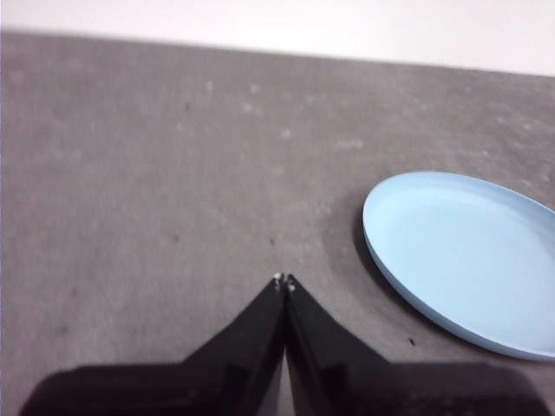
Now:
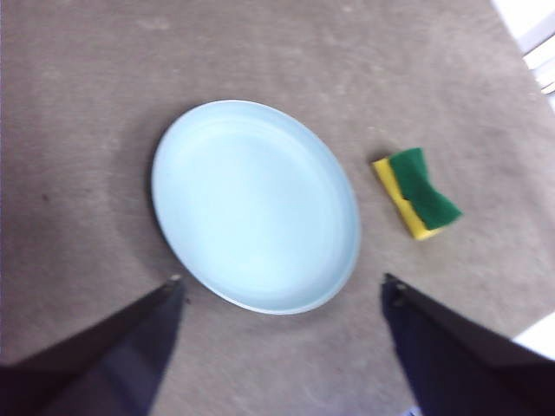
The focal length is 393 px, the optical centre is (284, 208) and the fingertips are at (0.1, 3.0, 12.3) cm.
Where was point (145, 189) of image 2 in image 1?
[354, 240]
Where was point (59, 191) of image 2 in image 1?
[283, 237]
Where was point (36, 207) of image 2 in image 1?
[265, 246]
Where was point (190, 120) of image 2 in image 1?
[390, 186]
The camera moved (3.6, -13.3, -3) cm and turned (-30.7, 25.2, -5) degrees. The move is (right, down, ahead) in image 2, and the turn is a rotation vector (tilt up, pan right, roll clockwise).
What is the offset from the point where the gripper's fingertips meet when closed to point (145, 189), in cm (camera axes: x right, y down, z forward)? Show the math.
Match in image 1: (354, 240)
Lens distortion: small
Corrected for the turn = (354, 240) rotated by (30.7, -25.2, 5) degrees = (179, 9)
Disparity in y = 9 - 189 = -180 px
Pixels from centre = 9 - 208 = -199 px
Depth = (focal length · move down - pixels from centre · move ahead) / disparity = (393 · (-13.3) - (-199) · (-3)) / (-180) = (-5226.9 - 597) / (-180) = -5823.9 / (-180) = 32.4 cm
Right of the camera = (x - centre x) · depth / focal length = (145 - 284) · 32.4 / 393 = -11.5 cm
Down from the camera = (y - centre y) · depth / focal length = (189 - 208) · 32.4 / 393 = -1.6 cm
Offset = (right, down, depth) - fingertips = (-11.5, -1.6, 32.4) - (0.1, 3.0, 12.3) = (-11.6, -4.6, 20.1) cm
Is that point where the fingertips would close? no
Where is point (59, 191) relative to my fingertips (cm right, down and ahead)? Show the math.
Match in image 1: (283, 237)
Lens distortion: small
Corrected for the turn = (283, 237) rotated by (30.7, -25.2, 5) degrees = (89, -11)
Disparity in y = -11 - 191 = -202 px
Pixels from centre = -11 - 208 = -219 px
Depth = (focal length · move down - pixels from centre · move ahead) / disparity = (393 · (-13.3) - (-219) · (-3)) / (-202) = (-5226.9 - 657) / (-202) = -5883.9 / (-202) = 29.1 cm
Right of the camera = (x - centre x) · depth / focal length = (59 - 284) · 29.1 / 393 = -16.7 cm
Down from the camera = (y - centre y) · depth / focal length = (191 - 208) · 29.1 / 393 = -1.3 cm
Offset = (right, down, depth) - fingertips = (-16.7, -1.3, 29.1) - (0.1, 3.0, 12.3) = (-16.8, -4.3, 16.8) cm
Is that point where the fingertips would close? no
